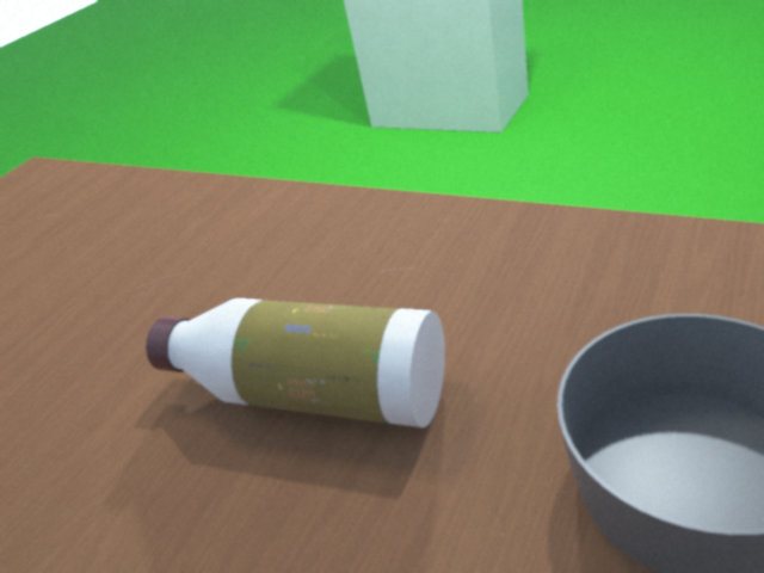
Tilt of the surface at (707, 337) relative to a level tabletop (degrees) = 83
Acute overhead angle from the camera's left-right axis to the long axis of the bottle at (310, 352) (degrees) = 18
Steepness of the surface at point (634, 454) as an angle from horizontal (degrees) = 0
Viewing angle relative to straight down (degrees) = 53
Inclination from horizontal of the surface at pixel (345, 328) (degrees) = 10
